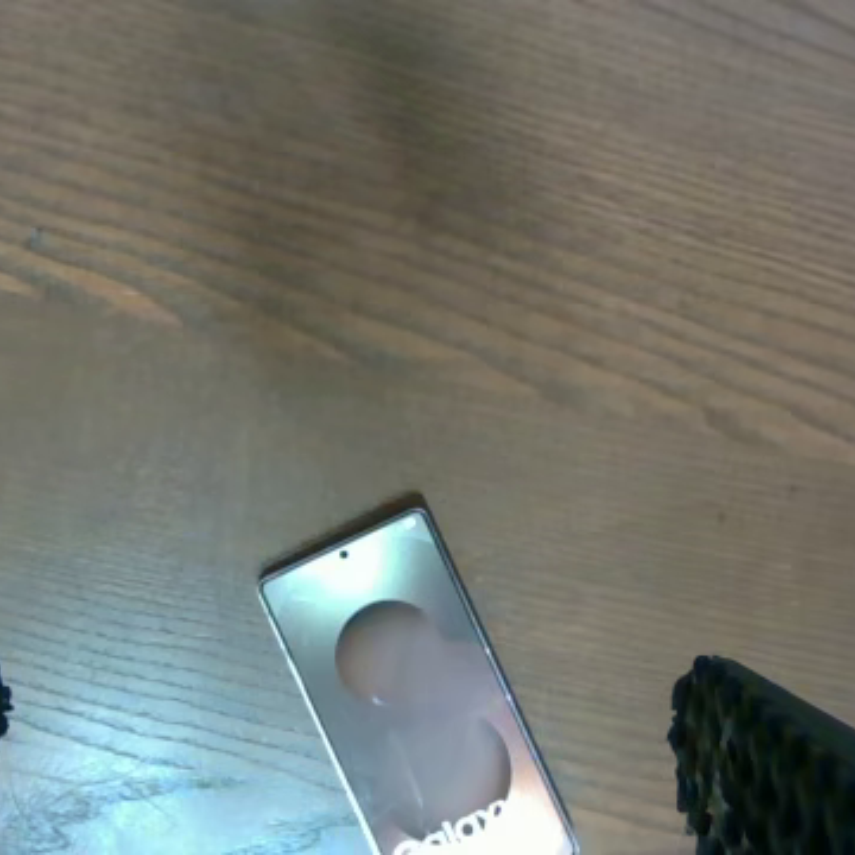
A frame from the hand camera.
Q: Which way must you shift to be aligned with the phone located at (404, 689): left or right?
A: Confirmed: right.
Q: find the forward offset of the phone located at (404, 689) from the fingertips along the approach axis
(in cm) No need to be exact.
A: Around 18cm to go.
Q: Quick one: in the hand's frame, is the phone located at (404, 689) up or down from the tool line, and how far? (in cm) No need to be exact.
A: It's 17cm down in the gripper's frame.
